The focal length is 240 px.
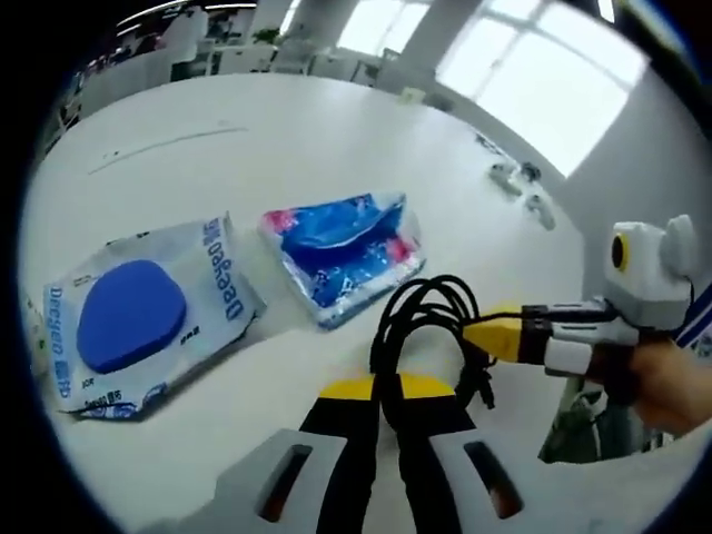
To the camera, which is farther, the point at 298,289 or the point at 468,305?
the point at 468,305

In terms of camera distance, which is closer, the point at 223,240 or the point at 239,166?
the point at 223,240

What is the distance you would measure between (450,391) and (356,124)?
50.9 cm

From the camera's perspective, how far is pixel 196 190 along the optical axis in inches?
7.03

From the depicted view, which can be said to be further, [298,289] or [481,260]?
[481,260]

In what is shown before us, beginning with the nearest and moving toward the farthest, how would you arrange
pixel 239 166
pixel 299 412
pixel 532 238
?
pixel 299 412
pixel 239 166
pixel 532 238

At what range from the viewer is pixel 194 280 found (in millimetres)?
128

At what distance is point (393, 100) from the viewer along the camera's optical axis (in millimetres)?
798

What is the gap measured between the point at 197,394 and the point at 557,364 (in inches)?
8.67

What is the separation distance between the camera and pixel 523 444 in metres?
0.158

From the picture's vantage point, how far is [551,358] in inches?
4.30

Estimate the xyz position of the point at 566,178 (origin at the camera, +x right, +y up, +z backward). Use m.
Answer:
(1.532, 0.780, -1.344)

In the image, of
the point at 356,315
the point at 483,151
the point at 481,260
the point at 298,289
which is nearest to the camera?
the point at 298,289

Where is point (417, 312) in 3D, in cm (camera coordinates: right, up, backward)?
(2.8, -2.7, -16.6)

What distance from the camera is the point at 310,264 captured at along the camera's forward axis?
0.545ft

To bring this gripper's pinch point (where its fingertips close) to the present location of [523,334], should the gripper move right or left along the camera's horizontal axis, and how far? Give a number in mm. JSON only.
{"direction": "right", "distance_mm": 94}

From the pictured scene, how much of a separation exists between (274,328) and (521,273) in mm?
357

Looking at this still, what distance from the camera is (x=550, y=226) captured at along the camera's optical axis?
23.47 inches

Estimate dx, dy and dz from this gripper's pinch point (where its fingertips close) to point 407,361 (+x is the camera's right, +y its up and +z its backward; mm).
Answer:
(25, -16, -48)

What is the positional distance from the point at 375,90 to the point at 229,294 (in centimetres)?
111.1

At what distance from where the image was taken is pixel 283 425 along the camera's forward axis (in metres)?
0.112

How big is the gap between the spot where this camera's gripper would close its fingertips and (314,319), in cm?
6.0

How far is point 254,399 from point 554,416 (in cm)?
32.0

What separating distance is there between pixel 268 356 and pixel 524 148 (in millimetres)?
2257

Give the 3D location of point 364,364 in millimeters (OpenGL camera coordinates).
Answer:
(-10, -63, -158)

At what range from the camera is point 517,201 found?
58.8cm

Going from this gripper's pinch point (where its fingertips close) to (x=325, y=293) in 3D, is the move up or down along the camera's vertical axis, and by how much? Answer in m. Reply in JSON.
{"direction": "up", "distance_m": 0.037}
